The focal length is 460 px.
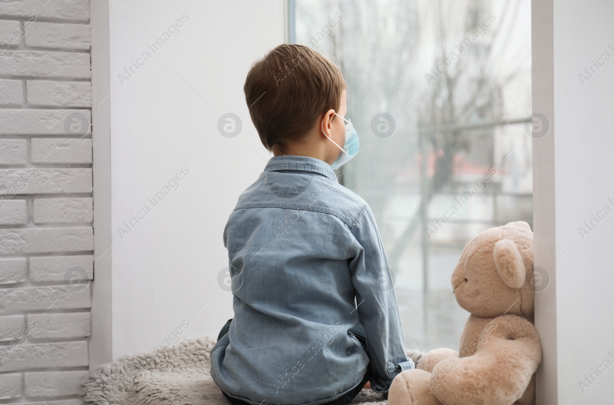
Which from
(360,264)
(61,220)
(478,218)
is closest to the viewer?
(360,264)

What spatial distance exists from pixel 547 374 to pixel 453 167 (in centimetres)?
61

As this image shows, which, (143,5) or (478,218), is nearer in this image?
(478,218)

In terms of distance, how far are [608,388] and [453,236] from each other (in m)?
0.53

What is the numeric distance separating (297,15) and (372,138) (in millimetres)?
635

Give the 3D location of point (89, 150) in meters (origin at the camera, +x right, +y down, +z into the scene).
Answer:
(-0.69, -0.17, 1.45)

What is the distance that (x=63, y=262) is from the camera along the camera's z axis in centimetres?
143

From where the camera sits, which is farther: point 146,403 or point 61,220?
point 61,220

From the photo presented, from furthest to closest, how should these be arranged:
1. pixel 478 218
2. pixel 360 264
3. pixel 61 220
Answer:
pixel 61 220, pixel 478 218, pixel 360 264

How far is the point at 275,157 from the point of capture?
3.28 ft

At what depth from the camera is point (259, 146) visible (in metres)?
1.67

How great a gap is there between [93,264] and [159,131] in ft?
1.57

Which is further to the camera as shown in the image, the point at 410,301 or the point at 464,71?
the point at 410,301

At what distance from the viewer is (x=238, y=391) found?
88 cm

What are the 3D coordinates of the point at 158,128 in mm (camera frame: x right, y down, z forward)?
(-495, -248, 1526)

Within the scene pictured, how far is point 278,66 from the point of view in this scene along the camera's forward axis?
986mm

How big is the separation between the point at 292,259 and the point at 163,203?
80 centimetres

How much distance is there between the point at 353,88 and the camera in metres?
1.69

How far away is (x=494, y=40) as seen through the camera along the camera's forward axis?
3.76 ft

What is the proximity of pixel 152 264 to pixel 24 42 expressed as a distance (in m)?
0.78

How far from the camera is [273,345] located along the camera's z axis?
88 centimetres

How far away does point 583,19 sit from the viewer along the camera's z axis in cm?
79

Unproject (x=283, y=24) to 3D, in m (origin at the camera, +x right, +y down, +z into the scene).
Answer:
(-0.09, -0.69, 1.78)
